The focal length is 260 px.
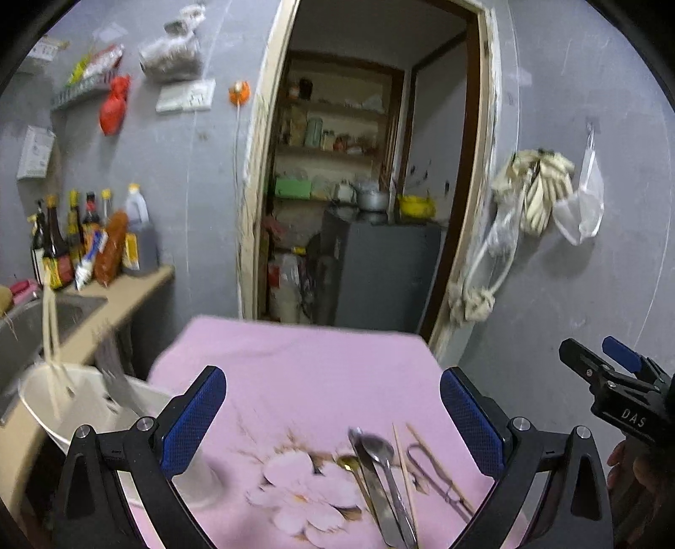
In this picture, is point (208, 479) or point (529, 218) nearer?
point (208, 479)

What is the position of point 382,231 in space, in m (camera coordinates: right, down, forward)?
(0.211, -0.273, 1.095)

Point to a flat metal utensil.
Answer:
(112, 368)

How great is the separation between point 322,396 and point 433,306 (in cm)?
76.8

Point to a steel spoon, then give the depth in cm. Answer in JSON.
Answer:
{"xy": [380, 454], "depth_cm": 25.8}

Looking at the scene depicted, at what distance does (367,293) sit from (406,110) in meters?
1.439

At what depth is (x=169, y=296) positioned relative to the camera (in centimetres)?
69.3

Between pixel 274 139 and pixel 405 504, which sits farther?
pixel 274 139

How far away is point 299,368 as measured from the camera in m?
0.381

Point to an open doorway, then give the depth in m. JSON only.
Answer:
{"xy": [363, 190], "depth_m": 1.345}

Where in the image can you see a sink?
(38,325)

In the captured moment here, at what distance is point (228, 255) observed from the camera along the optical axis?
2.243ft

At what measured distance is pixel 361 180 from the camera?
1915 mm

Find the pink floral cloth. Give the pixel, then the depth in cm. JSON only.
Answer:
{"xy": [295, 372], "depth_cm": 37.3}

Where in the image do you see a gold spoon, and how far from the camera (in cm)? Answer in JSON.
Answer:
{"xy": [350, 465], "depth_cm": 24.2}

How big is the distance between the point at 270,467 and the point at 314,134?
77.93 inches

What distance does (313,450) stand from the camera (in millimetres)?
253

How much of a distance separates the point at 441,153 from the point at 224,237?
1.200 m

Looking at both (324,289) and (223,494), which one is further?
(324,289)

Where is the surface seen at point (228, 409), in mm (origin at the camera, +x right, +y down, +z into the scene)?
(-132, 143, 283)

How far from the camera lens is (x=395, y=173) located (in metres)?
1.755

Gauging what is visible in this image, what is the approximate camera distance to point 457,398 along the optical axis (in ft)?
0.288

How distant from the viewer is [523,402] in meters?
0.603
